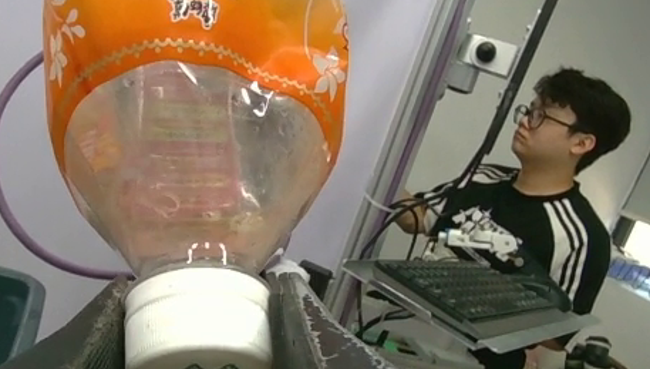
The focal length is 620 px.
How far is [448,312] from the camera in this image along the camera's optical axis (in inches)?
25.83

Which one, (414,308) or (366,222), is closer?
(414,308)

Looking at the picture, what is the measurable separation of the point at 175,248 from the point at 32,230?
0.611 metres

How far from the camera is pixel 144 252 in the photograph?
0.130 meters

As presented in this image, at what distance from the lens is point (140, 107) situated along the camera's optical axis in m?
0.131

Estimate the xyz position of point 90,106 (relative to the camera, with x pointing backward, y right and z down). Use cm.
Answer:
(-13.4, -5.3, -1.8)

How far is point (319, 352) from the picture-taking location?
0.096 metres

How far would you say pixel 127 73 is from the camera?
131mm

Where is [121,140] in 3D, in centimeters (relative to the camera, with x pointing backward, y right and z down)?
(-13.1, -4.5, -1.0)

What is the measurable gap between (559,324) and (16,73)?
71.0cm

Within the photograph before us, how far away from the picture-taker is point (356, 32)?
2.318 feet

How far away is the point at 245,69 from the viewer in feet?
0.454

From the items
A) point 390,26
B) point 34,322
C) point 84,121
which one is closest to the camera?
point 84,121

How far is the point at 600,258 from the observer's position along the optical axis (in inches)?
52.96

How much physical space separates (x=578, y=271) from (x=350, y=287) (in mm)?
713

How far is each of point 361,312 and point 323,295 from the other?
61 millimetres

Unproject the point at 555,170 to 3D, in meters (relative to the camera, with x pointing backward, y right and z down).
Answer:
(-1.327, 0.464, -0.029)

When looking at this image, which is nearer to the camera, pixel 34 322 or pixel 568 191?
pixel 34 322

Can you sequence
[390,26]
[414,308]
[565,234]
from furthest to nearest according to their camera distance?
[565,234], [390,26], [414,308]

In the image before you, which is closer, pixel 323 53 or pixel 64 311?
pixel 323 53

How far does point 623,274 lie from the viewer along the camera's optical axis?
2.800m

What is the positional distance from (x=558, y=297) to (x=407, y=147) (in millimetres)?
377

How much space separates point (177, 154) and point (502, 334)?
1.974 feet
